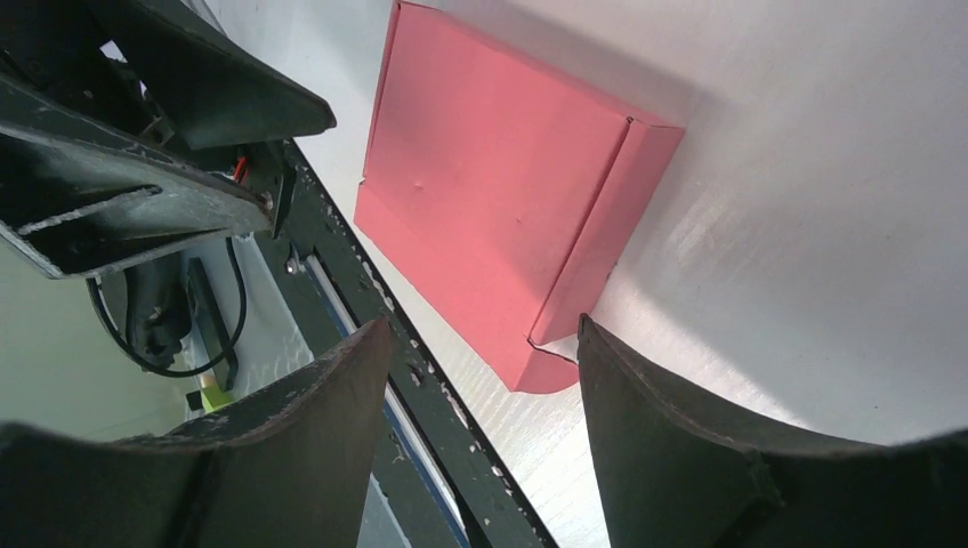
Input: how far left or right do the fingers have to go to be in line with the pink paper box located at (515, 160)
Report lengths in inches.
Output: Right: 0.4 in
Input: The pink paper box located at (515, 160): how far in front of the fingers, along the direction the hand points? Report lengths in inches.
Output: ~2.0 in
